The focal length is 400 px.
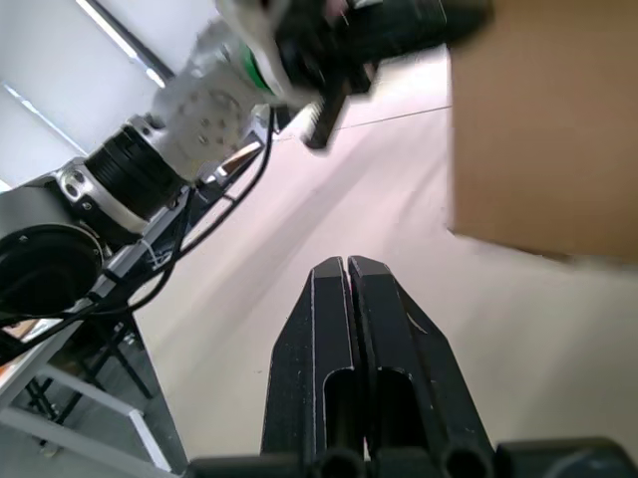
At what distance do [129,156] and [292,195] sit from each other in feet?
0.849

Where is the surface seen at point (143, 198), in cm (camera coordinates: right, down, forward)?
(-11.1, -2.6, 25.6)

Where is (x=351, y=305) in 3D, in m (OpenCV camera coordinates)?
(0.007, 0.013, 0.076)

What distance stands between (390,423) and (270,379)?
0.020 meters

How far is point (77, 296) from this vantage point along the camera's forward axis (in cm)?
24.4

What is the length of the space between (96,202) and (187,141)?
69 millimetres

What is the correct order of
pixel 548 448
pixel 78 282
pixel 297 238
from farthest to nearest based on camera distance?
1. pixel 297 238
2. pixel 78 282
3. pixel 548 448

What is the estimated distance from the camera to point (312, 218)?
0.409 metres

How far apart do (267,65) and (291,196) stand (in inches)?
11.76

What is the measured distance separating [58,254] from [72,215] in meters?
0.029

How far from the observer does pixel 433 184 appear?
305 mm

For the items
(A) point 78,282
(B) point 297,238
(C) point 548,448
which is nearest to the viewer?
(C) point 548,448

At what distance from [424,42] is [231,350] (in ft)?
0.908

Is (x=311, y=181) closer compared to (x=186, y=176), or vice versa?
(x=186, y=176)

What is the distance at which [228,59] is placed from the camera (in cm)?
23.0

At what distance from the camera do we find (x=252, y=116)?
26.0 centimetres

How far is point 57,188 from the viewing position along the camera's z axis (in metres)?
0.247

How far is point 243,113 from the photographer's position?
254mm

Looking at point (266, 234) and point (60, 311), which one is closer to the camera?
point (60, 311)

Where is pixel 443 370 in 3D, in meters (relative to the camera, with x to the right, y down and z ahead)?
(0.021, 0.021, 0.063)

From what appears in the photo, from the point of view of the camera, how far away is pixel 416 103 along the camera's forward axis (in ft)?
1.464

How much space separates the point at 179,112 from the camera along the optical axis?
24.6cm

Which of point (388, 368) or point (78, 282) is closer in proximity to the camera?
point (388, 368)
